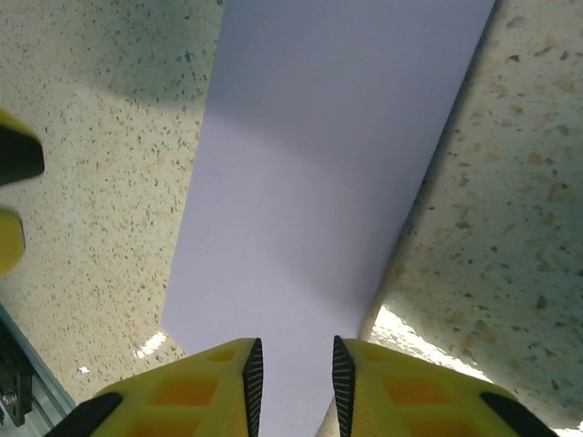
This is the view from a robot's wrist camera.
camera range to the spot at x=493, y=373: 3.8 in
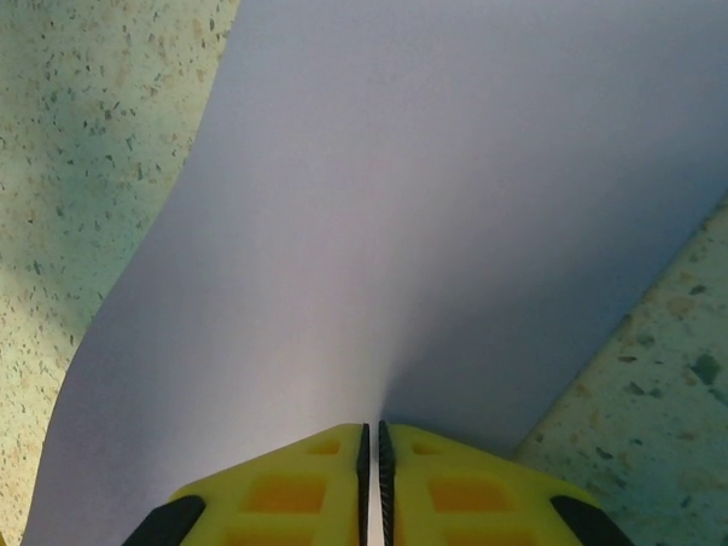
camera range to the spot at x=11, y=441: 7.6 in
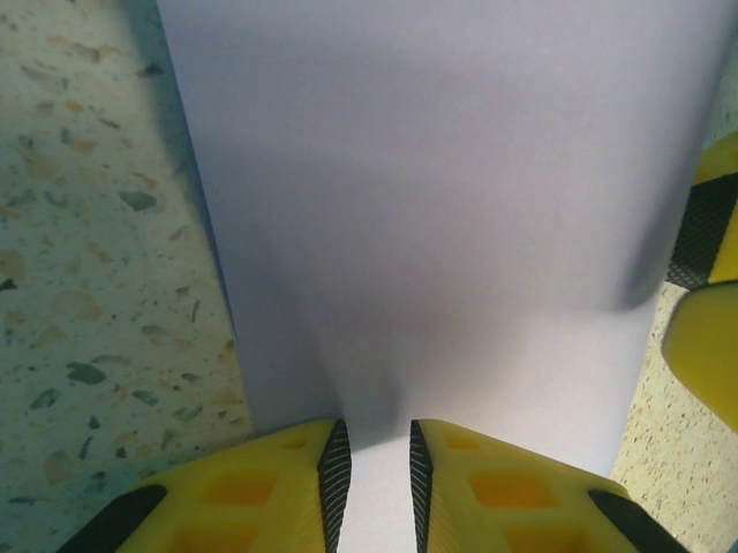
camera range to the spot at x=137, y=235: 2.6 in
